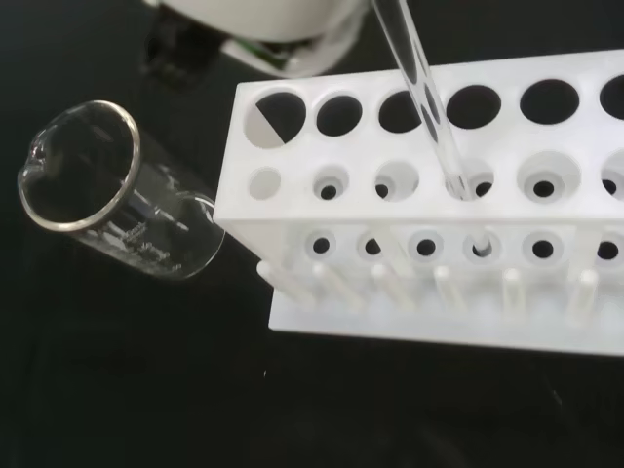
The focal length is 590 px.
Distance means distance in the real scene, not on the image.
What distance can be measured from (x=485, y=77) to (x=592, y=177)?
61mm

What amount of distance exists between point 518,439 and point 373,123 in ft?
0.52

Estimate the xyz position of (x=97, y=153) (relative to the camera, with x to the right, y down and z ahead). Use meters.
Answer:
(-0.115, -0.043, 0.317)

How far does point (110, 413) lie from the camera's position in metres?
0.34

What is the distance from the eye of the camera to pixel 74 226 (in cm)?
27.4

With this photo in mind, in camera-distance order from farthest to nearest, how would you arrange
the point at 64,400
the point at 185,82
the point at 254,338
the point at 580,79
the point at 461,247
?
the point at 185,82
the point at 64,400
the point at 254,338
the point at 461,247
the point at 580,79

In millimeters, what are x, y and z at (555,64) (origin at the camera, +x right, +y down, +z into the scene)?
(95, -67, 237)

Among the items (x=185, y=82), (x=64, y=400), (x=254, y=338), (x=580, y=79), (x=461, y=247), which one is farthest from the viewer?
(x=185, y=82)

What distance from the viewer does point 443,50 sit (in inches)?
14.29

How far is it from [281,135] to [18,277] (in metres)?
0.20

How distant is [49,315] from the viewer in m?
0.38

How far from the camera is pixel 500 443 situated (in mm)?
275

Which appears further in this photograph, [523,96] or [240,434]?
[240,434]

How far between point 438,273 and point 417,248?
0.08m

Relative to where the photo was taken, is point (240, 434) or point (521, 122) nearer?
point (521, 122)

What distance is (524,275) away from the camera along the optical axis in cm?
29.2

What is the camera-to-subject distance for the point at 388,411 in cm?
29.5

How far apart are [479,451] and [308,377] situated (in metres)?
0.09

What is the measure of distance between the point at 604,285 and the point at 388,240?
4.17 inches

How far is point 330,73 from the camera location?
38.3 centimetres

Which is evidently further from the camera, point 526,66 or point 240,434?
point 240,434

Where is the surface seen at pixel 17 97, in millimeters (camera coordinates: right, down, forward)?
(-231, -108, 467)

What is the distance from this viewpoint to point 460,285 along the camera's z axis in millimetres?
300
